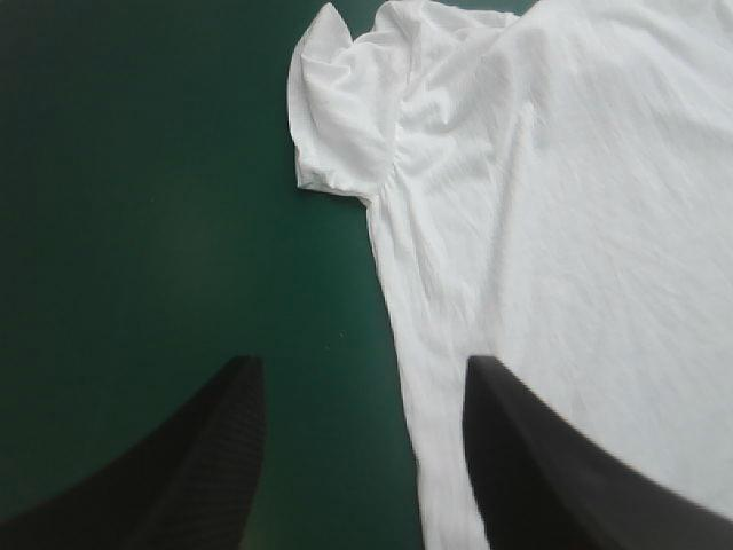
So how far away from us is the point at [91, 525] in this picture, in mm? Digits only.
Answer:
62
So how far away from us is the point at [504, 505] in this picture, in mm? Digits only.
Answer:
94
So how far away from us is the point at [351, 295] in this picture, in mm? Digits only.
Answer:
387
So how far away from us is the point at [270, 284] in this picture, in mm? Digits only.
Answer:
394
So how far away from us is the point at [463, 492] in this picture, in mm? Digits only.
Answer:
333
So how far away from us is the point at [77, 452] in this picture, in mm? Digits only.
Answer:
366
